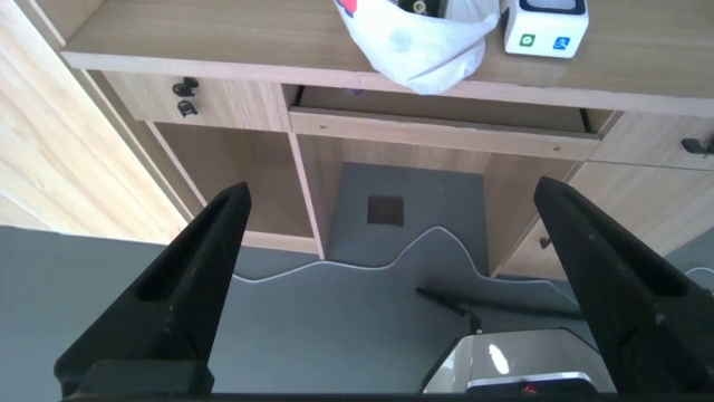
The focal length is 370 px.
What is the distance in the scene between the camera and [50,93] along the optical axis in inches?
23.97

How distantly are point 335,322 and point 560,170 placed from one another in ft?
2.225

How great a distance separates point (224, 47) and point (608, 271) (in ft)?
1.861

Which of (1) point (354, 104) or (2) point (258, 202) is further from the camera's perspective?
(2) point (258, 202)

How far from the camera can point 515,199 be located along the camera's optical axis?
91.2 centimetres

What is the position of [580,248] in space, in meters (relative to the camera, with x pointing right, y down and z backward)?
(0.064, 0.011, -0.105)

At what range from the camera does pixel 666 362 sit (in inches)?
2.96

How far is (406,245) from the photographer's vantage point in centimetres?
114.8

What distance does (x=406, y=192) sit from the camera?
4.098 ft

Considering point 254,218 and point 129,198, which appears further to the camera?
point 254,218

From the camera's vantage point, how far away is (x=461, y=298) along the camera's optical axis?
1.063m

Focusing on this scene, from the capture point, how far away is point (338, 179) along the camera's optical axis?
1.237 meters

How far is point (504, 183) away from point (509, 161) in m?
0.062

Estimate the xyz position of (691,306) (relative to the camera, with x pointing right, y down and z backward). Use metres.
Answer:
(0.070, 0.021, -0.078)

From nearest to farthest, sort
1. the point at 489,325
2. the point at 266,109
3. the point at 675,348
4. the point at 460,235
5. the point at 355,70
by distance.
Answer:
the point at 675,348 → the point at 355,70 → the point at 266,109 → the point at 489,325 → the point at 460,235

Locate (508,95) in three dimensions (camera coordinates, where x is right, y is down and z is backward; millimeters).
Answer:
(207, -154, -503)

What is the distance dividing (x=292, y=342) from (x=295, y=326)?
0.042 metres

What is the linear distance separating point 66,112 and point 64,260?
726mm

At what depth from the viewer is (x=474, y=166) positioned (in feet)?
4.150

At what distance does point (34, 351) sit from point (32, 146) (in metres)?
0.607

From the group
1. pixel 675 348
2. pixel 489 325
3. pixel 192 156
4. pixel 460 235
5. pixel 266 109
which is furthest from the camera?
pixel 460 235

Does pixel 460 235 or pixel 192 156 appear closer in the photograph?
pixel 192 156

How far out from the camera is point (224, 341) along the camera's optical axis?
1.014m
